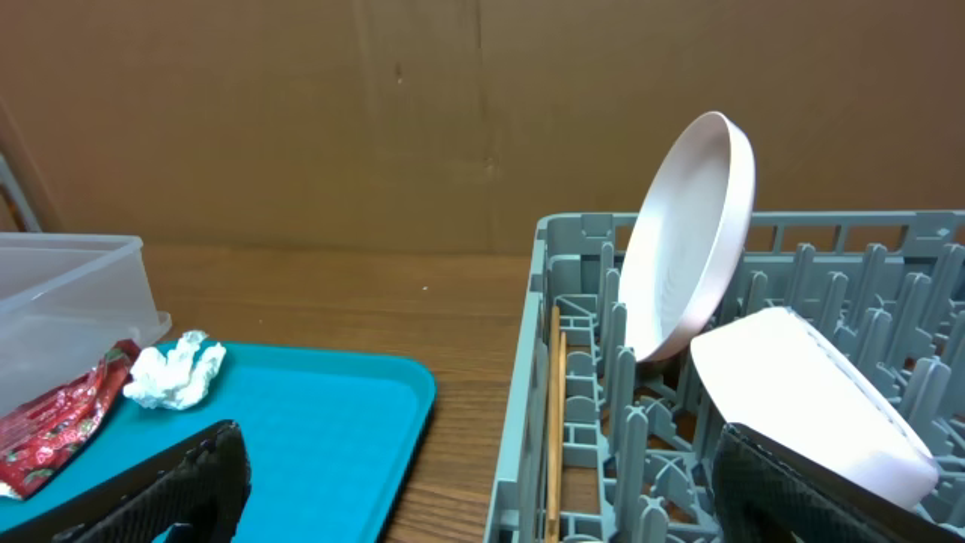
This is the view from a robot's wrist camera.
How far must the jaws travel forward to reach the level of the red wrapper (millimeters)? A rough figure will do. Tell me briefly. 209 mm ahead.
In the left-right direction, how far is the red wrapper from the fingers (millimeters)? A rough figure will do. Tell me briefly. Approximately 312 mm left.
